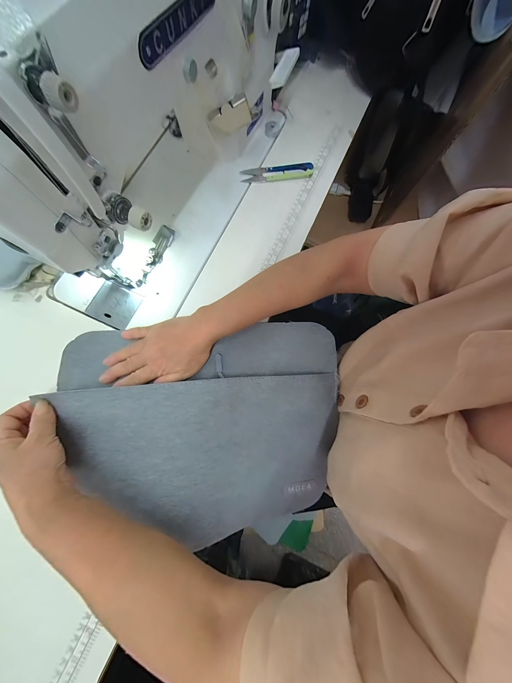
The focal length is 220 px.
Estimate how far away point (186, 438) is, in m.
0.25
